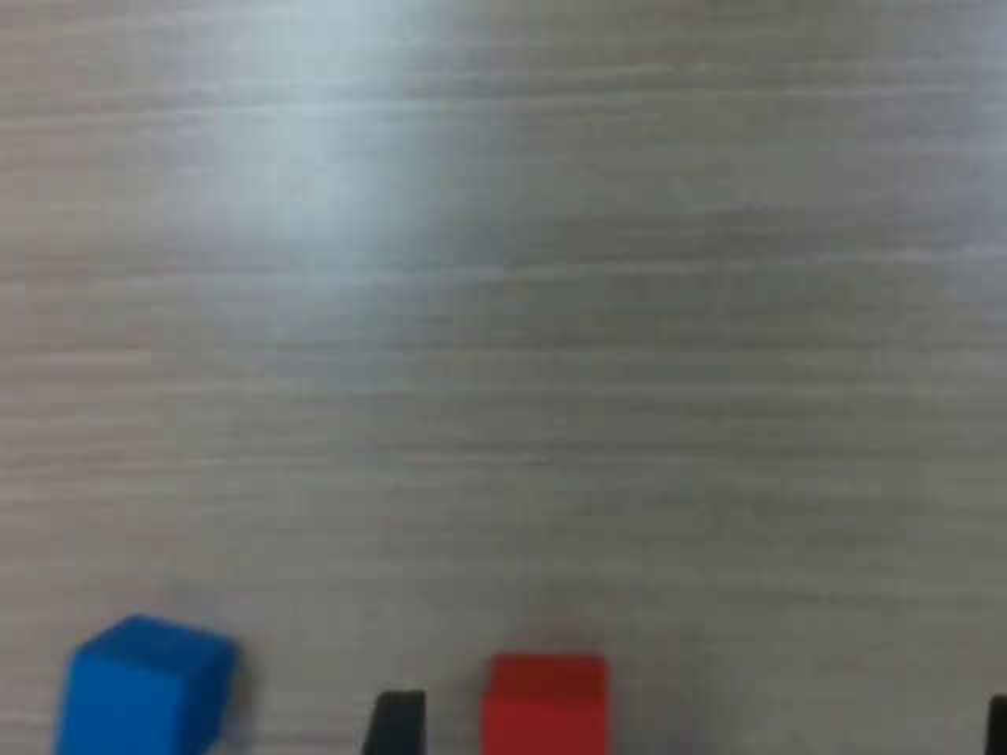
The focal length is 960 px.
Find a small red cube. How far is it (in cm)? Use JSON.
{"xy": [543, 700], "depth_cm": 19.2}
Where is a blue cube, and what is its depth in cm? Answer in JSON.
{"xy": [148, 685], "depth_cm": 19.9}
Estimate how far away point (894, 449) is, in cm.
20.6
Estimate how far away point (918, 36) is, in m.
0.20
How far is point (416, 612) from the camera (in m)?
0.22
